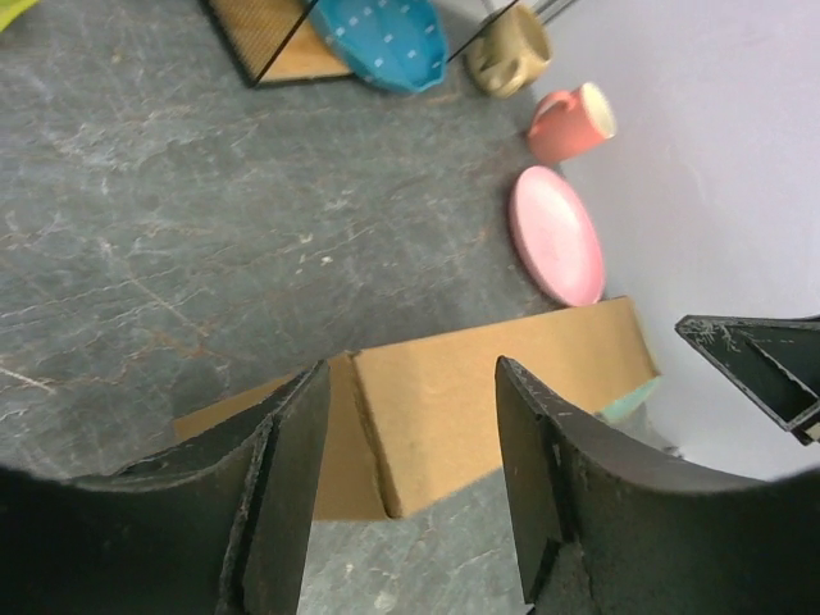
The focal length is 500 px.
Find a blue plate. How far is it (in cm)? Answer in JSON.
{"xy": [391, 41], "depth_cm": 52.7}
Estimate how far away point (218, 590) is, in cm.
7.1
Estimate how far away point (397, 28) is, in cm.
54.3
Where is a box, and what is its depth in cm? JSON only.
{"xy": [411, 423], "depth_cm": 18.7}
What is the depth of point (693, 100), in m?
0.686
